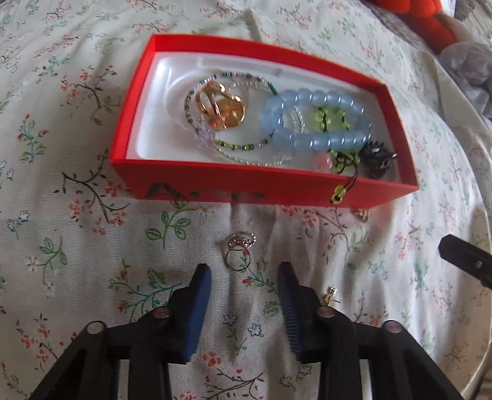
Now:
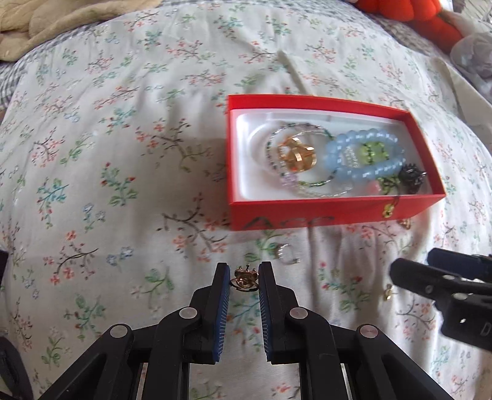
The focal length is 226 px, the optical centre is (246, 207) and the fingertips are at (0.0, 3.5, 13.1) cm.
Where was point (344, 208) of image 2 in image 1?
[277, 183]
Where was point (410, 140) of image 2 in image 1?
[380, 117]
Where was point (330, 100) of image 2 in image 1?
[283, 51]
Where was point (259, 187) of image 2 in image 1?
[163, 144]
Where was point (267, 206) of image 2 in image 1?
[166, 167]
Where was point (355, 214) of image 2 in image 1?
[292, 193]
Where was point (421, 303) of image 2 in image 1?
[370, 313]
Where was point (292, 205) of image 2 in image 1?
[202, 169]
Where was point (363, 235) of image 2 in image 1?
[304, 222]
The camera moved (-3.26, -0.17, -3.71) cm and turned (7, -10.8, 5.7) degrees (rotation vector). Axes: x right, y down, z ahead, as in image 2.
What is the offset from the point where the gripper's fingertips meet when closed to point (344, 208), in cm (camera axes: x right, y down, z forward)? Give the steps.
Match in image 1: (277, 183)
Lens distortion: too large to triangulate
Depth ≈ 14.3 cm
Right of the camera ≈ 6.6 cm
Down from the camera ≈ 0.1 cm
Offset = (right, down, depth) - fingertips = (6.6, 0.1, 14.3) - (0.0, 3.5, 13.1) = (6.6, -3.4, 1.2) cm
Would closing now pinch that exact spot? no
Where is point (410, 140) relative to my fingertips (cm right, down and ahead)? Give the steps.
Match in image 1: (380, 117)
Lens distortion: too large to triangulate
Depth ≈ 16.8 cm
Right of the camera ≈ 15.7 cm
Down from the camera ≈ -6.4 cm
Offset = (right, down, depth) - fingertips = (15.7, -6.4, 16.8) - (0.0, 3.5, 13.1) = (15.7, -9.9, 3.7) cm
Would closing now pinch that exact spot? no
